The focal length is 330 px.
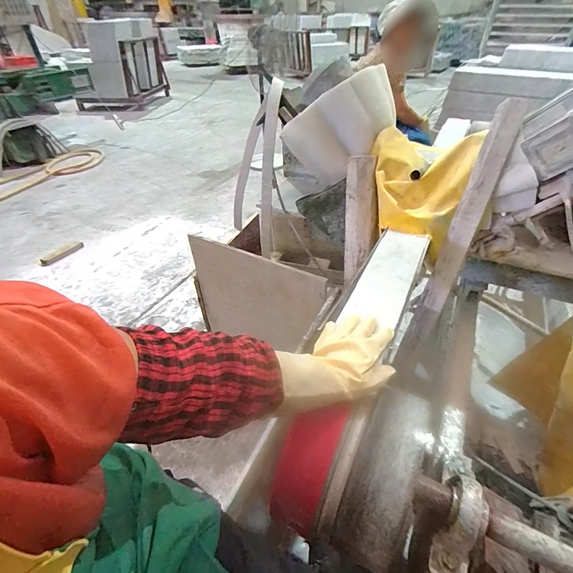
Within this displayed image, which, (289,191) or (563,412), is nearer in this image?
(563,412)

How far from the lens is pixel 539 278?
93.0cm

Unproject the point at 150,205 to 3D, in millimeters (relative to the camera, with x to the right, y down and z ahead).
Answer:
(-1022, -606, 2487)

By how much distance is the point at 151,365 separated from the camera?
26.3cm

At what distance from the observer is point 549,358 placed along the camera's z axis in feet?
2.94

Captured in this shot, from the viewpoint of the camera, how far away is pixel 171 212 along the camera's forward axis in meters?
2.45

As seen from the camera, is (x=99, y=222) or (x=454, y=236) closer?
(x=454, y=236)

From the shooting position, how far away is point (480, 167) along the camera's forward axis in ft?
2.51

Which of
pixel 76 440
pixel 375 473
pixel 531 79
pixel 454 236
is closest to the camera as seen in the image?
pixel 76 440

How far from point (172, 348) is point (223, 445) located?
1044 mm

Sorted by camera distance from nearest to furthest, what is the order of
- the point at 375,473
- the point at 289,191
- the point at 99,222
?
the point at 375,473 < the point at 289,191 < the point at 99,222

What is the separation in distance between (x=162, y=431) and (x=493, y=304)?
1741 millimetres

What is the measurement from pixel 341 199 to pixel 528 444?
3.532 feet

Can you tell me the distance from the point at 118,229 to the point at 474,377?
2316mm

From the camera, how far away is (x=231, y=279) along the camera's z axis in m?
1.16

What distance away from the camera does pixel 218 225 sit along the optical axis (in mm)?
2251

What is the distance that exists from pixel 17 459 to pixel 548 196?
99.3 centimetres

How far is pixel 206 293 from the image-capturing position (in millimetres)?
1239

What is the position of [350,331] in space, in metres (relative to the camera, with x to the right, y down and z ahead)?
(0.108, 0.076, 0.556)

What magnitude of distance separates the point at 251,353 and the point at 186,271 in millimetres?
1703

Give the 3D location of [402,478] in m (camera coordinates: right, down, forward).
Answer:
(0.152, 0.251, 0.432)

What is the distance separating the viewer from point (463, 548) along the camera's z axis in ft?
1.55

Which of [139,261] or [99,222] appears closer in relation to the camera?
[139,261]
